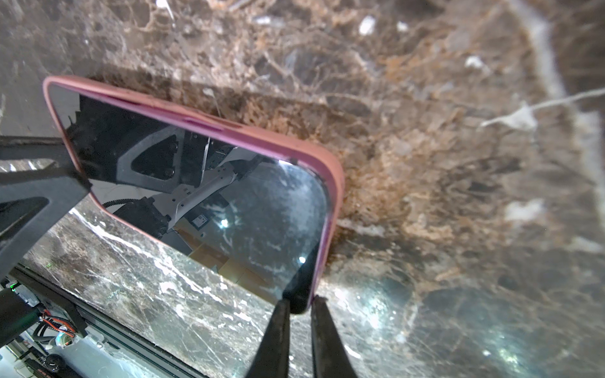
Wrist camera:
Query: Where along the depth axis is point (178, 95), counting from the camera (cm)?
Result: Estimated at 9.0cm.
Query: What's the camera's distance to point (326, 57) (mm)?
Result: Depth: 65mm.
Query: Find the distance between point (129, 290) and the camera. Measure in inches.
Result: About 8.0in.
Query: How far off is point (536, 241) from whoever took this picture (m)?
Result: I'd estimate 0.066m.
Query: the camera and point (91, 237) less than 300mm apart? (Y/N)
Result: Y
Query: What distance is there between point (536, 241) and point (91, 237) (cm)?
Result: It comes to 27.9cm.
